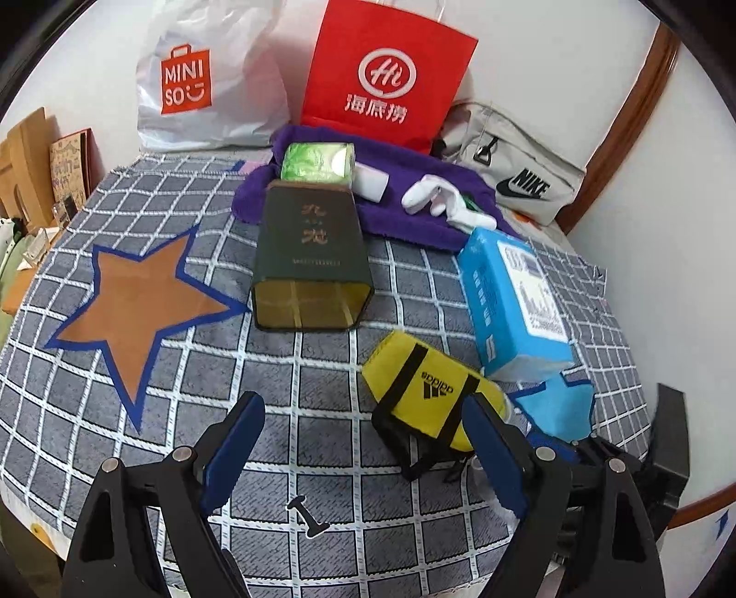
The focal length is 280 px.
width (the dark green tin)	75 millimeters
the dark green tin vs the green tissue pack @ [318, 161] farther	the green tissue pack
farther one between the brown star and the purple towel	the purple towel
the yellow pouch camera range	195 millimeters
